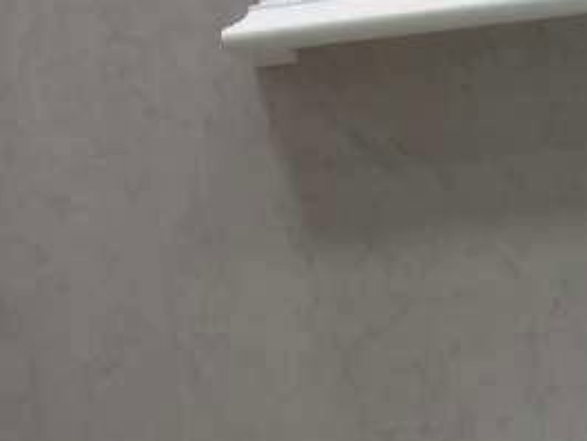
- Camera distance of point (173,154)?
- From the viewpoint of this photo, point (173,154) is 62.5 cm away.
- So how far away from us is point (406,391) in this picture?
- The distance between the camera and point (406,391) comes out to 62.4 cm.
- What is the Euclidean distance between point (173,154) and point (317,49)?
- Going straight from point (173,154) to point (317,49) covers 12.3 cm.
